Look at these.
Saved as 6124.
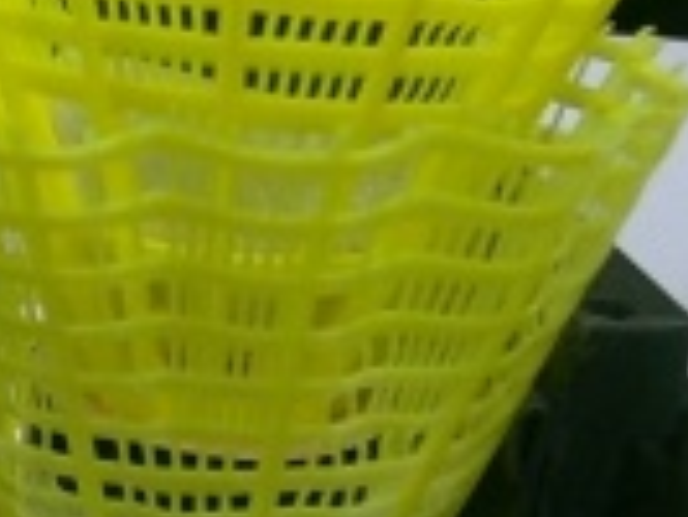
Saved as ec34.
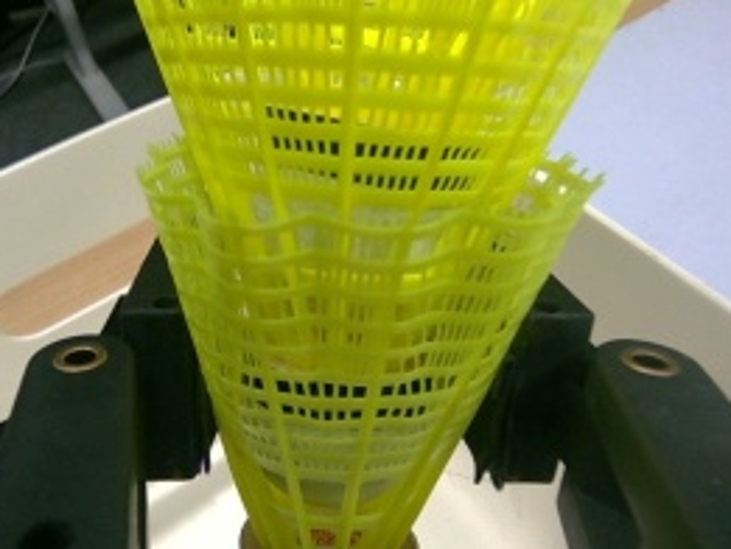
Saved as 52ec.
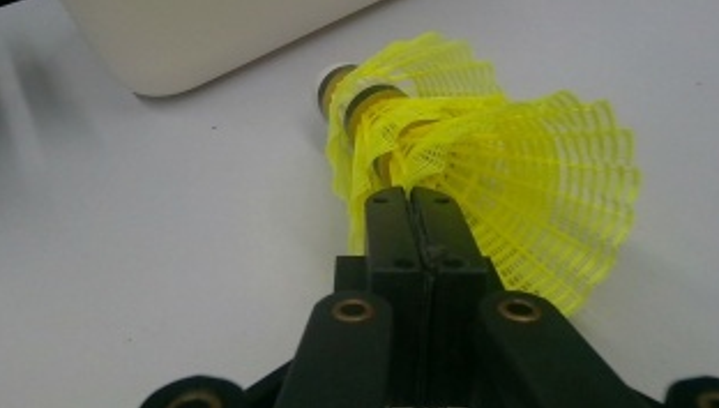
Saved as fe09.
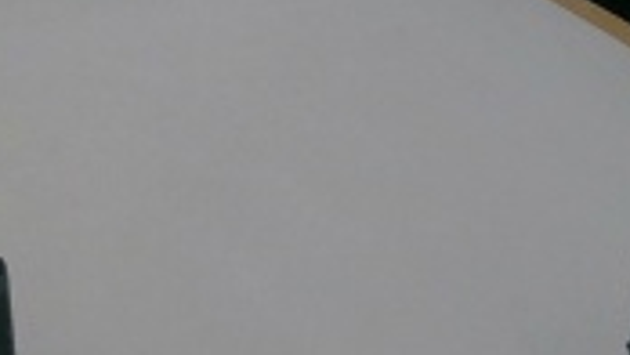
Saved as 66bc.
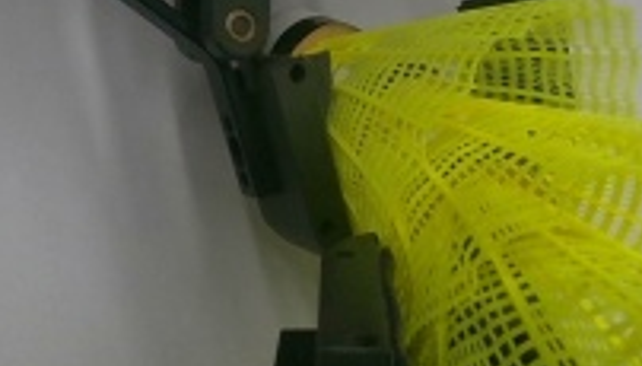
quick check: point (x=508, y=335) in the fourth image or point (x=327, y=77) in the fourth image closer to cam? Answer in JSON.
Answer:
{"estimate": "point (x=508, y=335) in the fourth image"}
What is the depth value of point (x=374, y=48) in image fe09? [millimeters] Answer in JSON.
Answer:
{"estimate_mm": 336}
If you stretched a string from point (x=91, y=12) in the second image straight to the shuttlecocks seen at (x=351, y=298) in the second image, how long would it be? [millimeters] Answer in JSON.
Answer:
{"estimate_mm": 1993}
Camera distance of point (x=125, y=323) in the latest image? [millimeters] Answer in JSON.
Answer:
{"estimate_mm": 142}
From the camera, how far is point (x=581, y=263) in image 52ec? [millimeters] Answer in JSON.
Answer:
{"estimate_mm": 139}
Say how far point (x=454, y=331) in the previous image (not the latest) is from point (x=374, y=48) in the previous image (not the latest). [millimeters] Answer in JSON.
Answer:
{"estimate_mm": 154}
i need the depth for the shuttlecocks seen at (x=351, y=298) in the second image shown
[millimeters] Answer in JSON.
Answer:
{"estimate_mm": 64}
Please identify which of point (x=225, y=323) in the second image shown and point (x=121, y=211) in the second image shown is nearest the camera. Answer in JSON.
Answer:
{"estimate": "point (x=225, y=323) in the second image shown"}
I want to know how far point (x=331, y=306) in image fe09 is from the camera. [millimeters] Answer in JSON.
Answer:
{"estimate_mm": 207}
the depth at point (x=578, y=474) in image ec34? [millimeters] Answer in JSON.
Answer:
{"estimate_mm": 88}
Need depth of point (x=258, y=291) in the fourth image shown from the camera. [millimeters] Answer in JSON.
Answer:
{"estimate_mm": 203}
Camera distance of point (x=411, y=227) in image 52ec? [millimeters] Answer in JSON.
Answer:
{"estimate_mm": 94}
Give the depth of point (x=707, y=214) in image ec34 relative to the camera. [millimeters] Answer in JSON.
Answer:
{"estimate_mm": 352}
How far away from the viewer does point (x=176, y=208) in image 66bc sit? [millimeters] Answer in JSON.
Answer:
{"estimate_mm": 158}
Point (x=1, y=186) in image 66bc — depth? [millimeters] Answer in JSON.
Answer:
{"estimate_mm": 149}
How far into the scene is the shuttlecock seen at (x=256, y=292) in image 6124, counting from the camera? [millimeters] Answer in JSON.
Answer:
{"estimate_mm": 65}
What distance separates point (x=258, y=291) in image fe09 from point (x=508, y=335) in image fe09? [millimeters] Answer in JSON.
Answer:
{"estimate_mm": 71}
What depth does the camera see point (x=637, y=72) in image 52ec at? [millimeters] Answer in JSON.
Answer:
{"estimate_mm": 212}
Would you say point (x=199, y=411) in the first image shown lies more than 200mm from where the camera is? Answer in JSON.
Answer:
{"estimate": false}
